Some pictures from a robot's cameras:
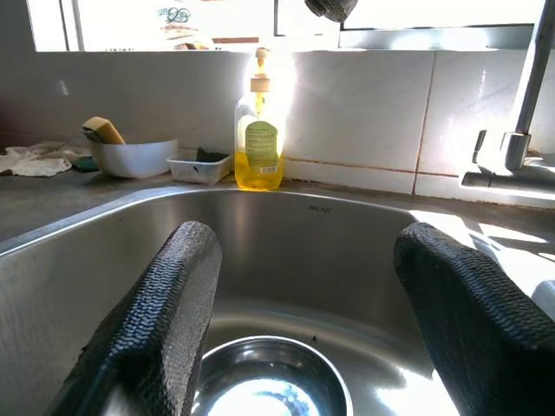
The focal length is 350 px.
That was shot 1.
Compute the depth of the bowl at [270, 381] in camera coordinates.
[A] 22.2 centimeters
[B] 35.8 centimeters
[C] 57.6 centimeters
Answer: B
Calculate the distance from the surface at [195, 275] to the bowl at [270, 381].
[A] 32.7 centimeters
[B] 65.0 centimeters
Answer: A
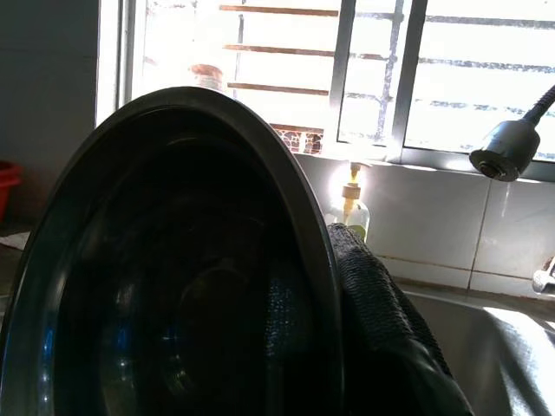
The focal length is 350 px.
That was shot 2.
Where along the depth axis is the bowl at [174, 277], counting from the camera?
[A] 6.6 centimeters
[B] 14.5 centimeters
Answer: B
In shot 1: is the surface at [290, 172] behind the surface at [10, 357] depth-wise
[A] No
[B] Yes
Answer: B
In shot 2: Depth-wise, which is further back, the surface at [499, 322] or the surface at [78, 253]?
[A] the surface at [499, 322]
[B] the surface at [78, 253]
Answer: A
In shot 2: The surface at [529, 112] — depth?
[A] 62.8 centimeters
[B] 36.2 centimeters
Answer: B
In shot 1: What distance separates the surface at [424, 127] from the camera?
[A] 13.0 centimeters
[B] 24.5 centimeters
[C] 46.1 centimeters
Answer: C
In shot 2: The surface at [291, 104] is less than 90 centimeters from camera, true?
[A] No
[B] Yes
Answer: B
